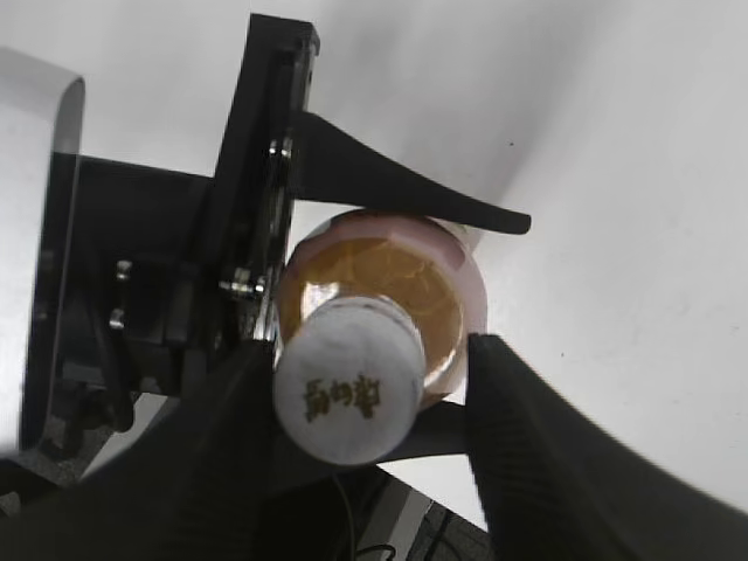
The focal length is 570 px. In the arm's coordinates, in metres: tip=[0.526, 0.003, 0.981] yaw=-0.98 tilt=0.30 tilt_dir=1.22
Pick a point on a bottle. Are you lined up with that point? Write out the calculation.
Bottle: pixel (354, 396)
Going straight down, the gripper lands at: (371, 379)
Gap right in the image ≈ -0.001 m
Gap up in the image ≈ 0.002 m
Image right, in the arm's axes = (cos(yaw), sin(yaw)) = (cos(-0.98), sin(-0.98)) = (0.557, -0.830)
Image up, in the arm's axes = (-sin(yaw), cos(yaw)) = (0.830, 0.557)
Move = gap right × image right + gap up × image up = -0.001 × (0.557, -0.830) + 0.002 × (0.830, 0.557) = (0.001, 0.002) m
New position = tip + move = (0.526, 0.003) + (0.001, 0.002) = (0.527, 0.005) m
Length of the move = √(0.001² + 0.002²) = 0.002 m
Lined up (within 0.02 m)? 0.002 < 0.02, so yes
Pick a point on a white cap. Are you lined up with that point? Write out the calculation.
White cap: pixel (352, 368)
Going straight down, the gripper lands at: (371, 379)
Gap right in the image ≈ -0.001 m
Gap up in the image ≈ 0.008 m
Image right, in the arm's axes = (cos(yaw), sin(yaw)) = (cos(-0.98), sin(-0.98)) = (0.557, -0.830)
Image up, in the arm's axes = (-sin(yaw), cos(yaw)) = (0.830, 0.557)
Move = gap right × image right + gap up × image up = -0.001 × (0.557, -0.830) + 0.008 × (0.830, 0.557) = (0.006, 0.005) m
New position = tip + move = (0.526, 0.003) + (0.006, 0.005) = (0.532, 0.008) m
Length of the move = √(0.006² + 0.005²) = 0.008 m
Lined up (within 0.02 m)? 0.008 < 0.02, so yes
